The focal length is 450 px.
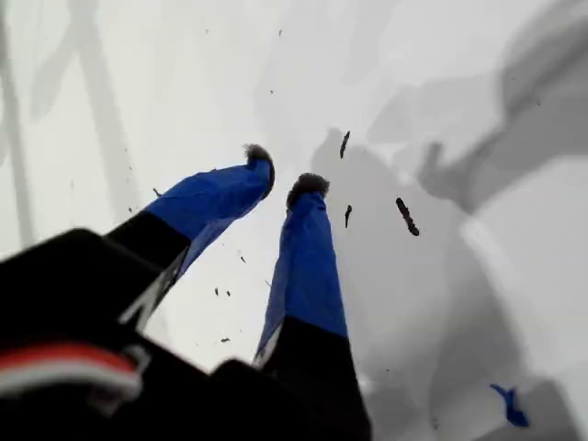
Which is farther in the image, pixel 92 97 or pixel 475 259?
pixel 92 97

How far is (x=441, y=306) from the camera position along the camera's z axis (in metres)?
0.154

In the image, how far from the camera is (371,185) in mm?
166

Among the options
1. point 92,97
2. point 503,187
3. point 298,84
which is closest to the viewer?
point 503,187

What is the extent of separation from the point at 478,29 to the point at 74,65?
29.3 cm

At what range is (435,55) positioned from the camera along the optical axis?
14.3 centimetres

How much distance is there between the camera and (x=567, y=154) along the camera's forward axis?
0.122 m

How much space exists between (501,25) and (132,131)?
0.725 ft

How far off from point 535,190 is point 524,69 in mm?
34

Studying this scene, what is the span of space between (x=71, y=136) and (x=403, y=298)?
0.289 m

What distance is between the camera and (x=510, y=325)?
139 millimetres

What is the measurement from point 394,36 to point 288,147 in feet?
0.206

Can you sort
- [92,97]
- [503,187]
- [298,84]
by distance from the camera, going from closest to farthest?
[503,187] → [298,84] → [92,97]

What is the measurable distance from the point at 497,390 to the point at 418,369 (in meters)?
0.027

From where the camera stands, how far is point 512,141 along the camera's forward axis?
131mm

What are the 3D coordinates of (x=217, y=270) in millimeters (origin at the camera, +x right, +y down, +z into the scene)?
(-39, 26, 234)

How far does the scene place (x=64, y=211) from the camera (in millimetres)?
360

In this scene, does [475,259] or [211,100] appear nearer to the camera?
[475,259]

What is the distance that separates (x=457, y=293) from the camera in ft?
0.490

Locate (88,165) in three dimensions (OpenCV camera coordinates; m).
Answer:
(-0.147, -0.040, 0.328)

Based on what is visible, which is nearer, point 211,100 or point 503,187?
point 503,187

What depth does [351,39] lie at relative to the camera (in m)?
0.165

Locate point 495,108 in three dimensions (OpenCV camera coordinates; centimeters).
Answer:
(6.0, -3.3, 13.3)
